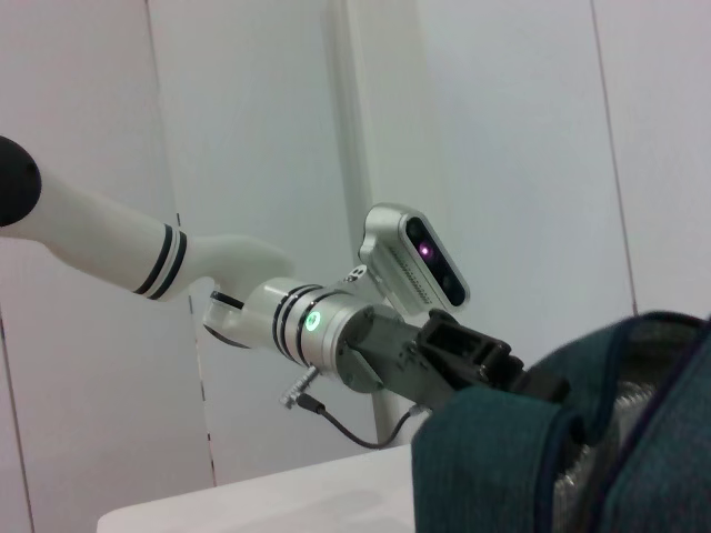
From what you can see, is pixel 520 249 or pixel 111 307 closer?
pixel 520 249

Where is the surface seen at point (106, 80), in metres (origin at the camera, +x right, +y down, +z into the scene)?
(-0.572, -0.419, 1.513)

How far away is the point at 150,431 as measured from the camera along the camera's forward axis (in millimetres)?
1562

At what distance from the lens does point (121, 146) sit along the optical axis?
5.016 ft

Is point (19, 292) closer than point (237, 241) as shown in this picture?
No

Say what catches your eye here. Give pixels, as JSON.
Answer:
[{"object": "bag", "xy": [522, 468]}]

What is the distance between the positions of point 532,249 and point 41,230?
0.632 m

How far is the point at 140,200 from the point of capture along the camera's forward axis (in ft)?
5.067

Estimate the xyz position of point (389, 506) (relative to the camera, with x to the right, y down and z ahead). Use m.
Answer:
(0.026, 0.236, 0.669)

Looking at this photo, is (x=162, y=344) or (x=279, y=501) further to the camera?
(x=162, y=344)

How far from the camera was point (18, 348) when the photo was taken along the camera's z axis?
1482 mm

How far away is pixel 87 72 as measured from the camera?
1503 millimetres

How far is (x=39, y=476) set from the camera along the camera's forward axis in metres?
1.489

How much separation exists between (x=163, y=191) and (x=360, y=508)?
1.074m

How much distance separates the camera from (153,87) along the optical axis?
1.536 m

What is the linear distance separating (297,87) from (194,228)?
16.04 inches

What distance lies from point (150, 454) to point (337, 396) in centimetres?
45.0

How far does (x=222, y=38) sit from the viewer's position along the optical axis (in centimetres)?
154.3
